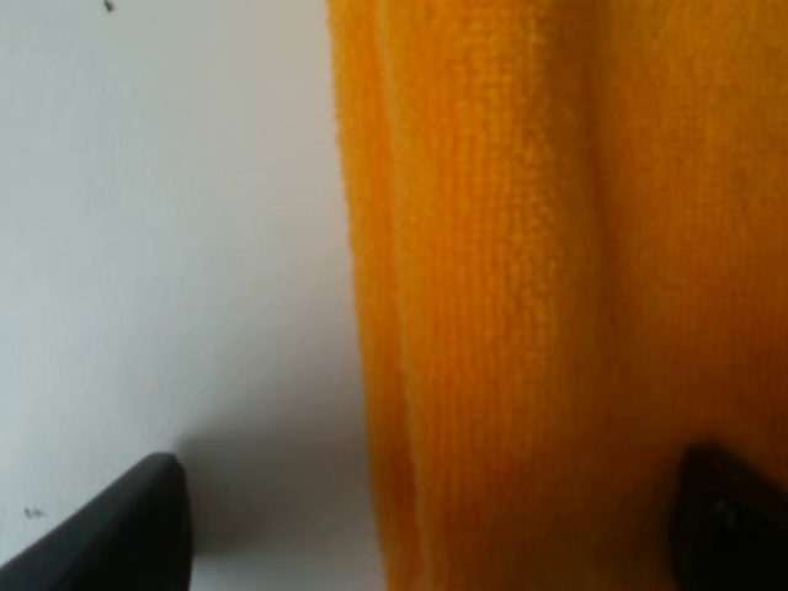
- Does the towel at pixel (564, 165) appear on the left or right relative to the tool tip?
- right
